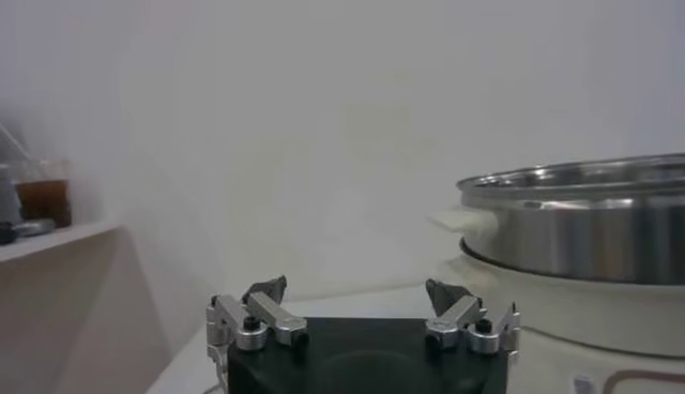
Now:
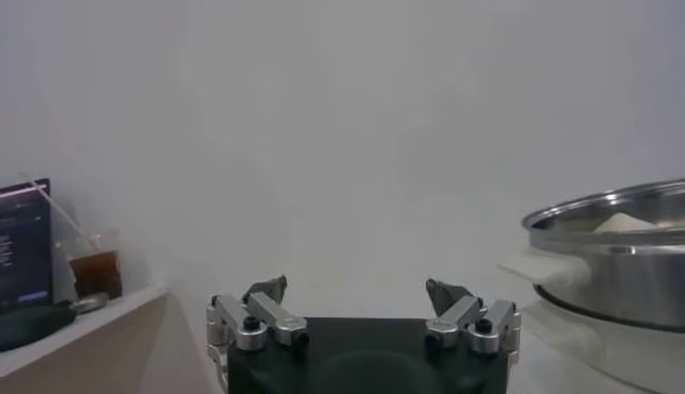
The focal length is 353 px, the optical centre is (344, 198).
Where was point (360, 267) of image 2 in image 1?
[312, 219]
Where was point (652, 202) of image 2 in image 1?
[574, 179]
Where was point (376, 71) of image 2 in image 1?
[346, 27]
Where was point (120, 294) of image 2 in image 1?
[69, 224]
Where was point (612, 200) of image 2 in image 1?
[541, 175]
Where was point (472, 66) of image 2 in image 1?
[440, 35]
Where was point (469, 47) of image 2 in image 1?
[440, 15]
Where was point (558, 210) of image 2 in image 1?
[493, 178]
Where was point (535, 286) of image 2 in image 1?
[459, 241]
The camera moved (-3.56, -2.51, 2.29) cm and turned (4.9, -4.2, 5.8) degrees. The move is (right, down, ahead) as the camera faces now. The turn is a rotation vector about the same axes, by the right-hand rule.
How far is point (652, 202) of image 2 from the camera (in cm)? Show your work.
Same point in image 1: (574, 179)
Lens distortion: small
Without the rotation = (574, 179) rotated by (-4.9, 4.2, -5.8) degrees = (610, 183)
Disparity in x = 610 - 652 = -42 px
Pixels from centre = 610 - 344 = 266 px
Depth = (focal length * move right - pixels from centre * move ahead) / disparity = (353 * (-3.56) - 266 * 2.29) / (-42) = (-1256.68 - 609.14) / (-42) = -1865.82 / (-42) = 44.4 cm
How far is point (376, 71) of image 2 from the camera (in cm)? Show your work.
Same point in image 1: (346, 27)
Lens distortion: small
Without the rotation = (346, 27) rotated by (-4.9, 4.2, -5.8) degrees = (356, 62)
Disparity in x = 356 - 376 = -20 px
Pixels from centre = 356 - 344 = 12 px
Depth = (focal length * move right - pixels from centre * move ahead) / disparity = (353 * (-3.56) - 12 * 2.29) / (-20) = (-1256.68 - 27.48) / (-20) = -1284.16 / (-20) = 64.2 cm
